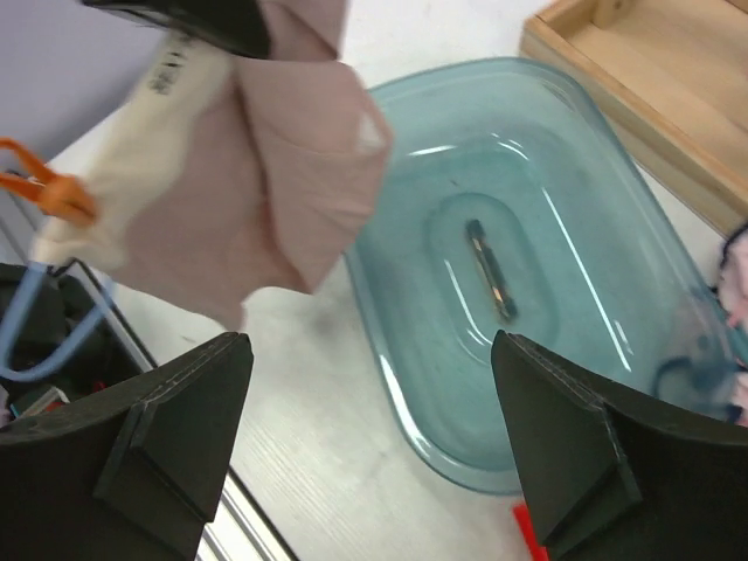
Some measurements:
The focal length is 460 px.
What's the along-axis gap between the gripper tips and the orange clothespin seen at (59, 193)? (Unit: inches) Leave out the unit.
2.4
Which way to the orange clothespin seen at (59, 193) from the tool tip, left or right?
left
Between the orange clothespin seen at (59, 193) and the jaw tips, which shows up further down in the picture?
the jaw tips
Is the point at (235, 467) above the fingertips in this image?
no
